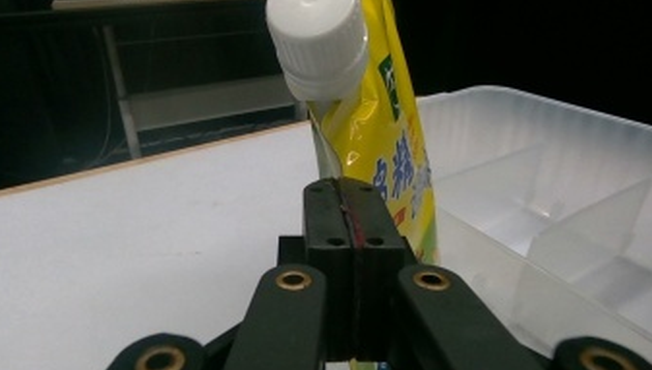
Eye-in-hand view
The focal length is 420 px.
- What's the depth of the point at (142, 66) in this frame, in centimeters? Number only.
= 155.6
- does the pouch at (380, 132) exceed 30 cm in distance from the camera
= no
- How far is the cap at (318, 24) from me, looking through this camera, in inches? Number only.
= 3.9
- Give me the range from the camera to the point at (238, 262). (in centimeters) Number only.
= 30.5
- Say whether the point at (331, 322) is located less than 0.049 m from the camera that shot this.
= no
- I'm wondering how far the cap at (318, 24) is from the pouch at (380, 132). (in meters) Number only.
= 0.043
